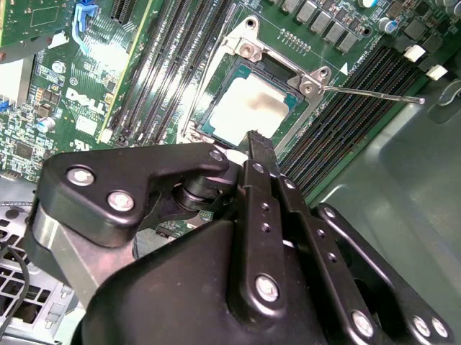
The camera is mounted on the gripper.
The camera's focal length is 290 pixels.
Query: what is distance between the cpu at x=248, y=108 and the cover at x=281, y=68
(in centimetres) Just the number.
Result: 3.1
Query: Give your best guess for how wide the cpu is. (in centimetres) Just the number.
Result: 4.2
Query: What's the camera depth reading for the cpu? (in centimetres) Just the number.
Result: 18.4
